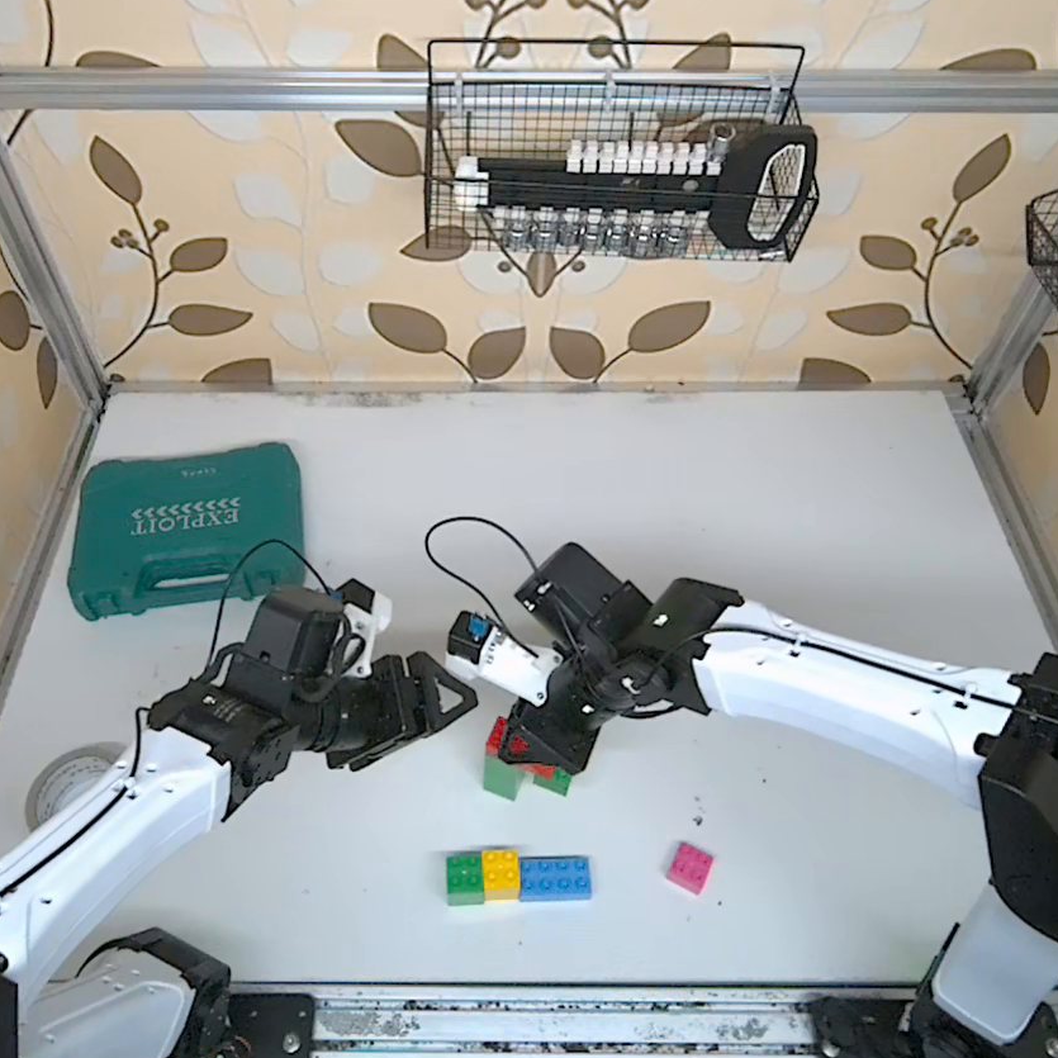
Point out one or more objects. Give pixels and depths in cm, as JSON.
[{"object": "yellow lego brick", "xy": [502, 866], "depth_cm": 81.6}, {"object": "green lego brick front row", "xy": [463, 871], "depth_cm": 81.6}, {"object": "green plastic tool case", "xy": [171, 531], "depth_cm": 102.8}, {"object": "aluminium front rail", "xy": [445, 1051], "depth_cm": 76.7}, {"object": "blue lego brick", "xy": [542, 879], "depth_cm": 82.7}, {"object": "pink lego brick", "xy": [689, 867], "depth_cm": 83.0}]
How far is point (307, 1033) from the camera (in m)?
0.76
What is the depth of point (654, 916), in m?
0.83
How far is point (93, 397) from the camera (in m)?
1.25
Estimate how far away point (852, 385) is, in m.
1.25
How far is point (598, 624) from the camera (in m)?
0.67
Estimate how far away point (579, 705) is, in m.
0.72
